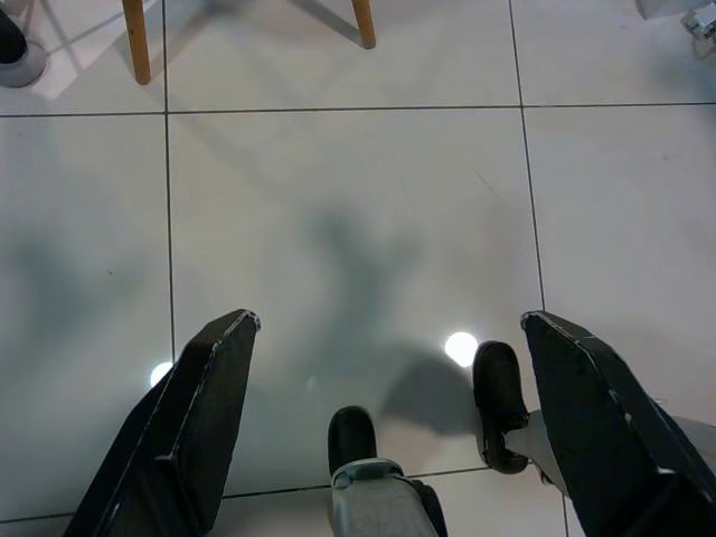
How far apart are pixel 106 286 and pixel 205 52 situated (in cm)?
37.1

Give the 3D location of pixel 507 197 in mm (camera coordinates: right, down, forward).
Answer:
(222, -109, 712)

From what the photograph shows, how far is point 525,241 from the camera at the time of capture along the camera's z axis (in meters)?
0.707

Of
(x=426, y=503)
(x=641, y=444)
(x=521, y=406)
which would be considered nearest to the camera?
(x=641, y=444)

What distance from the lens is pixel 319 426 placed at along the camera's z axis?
0.630 metres

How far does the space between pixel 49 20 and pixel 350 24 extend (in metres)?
0.433

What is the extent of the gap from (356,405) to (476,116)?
1.566 feet

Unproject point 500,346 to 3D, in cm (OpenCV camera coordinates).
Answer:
(19.9, 11.5, 67.0)

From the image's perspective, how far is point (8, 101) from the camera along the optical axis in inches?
24.92

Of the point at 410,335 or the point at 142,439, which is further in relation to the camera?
the point at 410,335

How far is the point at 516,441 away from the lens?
1.891ft

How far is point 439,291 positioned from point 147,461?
2.054ft

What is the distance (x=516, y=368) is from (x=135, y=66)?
69.1 cm

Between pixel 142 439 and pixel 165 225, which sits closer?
pixel 142 439

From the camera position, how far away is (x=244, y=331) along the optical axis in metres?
0.098

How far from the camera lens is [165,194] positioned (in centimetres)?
64.9

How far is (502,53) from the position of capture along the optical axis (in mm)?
746

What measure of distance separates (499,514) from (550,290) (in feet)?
1.084

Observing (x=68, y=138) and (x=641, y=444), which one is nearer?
(x=641, y=444)

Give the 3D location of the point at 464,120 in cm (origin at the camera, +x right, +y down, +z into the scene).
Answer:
(15.8, -23.2, 72.0)

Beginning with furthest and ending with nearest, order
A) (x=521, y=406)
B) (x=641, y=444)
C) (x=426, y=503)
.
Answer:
(x=521, y=406)
(x=426, y=503)
(x=641, y=444)

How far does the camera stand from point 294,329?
64.4cm

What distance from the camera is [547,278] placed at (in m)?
0.703
